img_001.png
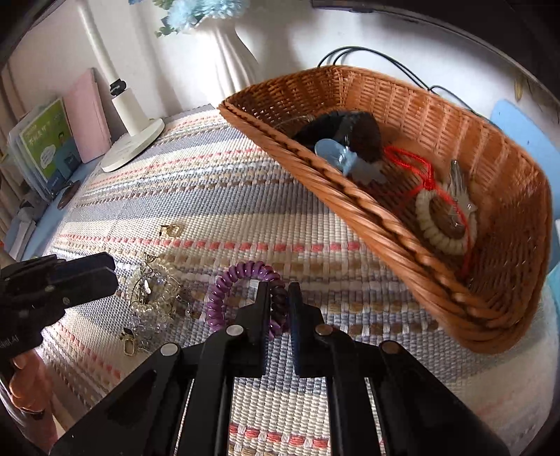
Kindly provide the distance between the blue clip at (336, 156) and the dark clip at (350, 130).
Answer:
4.5 centimeters.
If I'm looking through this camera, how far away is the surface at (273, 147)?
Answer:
11.6 centimeters.
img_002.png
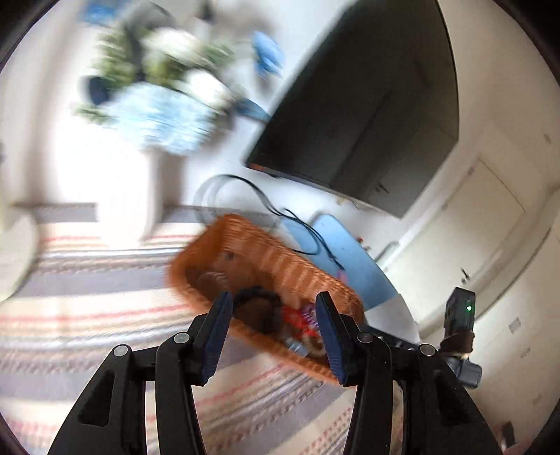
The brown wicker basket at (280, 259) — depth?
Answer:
37.1 centimeters.
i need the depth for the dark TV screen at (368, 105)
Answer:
29.5 centimeters.
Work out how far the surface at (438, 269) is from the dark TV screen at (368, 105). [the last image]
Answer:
233.0 centimeters.
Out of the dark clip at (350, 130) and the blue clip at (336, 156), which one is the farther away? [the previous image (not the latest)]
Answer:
The dark clip.
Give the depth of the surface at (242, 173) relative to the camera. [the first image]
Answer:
20.9 centimeters.
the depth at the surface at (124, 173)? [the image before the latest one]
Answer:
27.5 centimeters.
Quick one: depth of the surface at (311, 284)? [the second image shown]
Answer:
37.5 centimeters.
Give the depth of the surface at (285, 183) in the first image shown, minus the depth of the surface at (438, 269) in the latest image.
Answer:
-167.5 centimeters.
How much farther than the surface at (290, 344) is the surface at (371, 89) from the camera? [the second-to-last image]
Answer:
9.1 centimeters.
